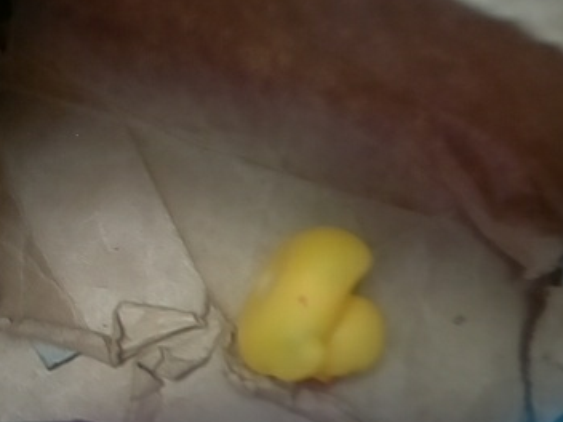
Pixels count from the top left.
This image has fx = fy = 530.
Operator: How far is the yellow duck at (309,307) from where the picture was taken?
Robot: 9.5cm from the camera.
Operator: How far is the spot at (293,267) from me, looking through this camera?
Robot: About 9.9cm.
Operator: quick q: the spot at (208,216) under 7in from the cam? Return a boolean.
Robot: true
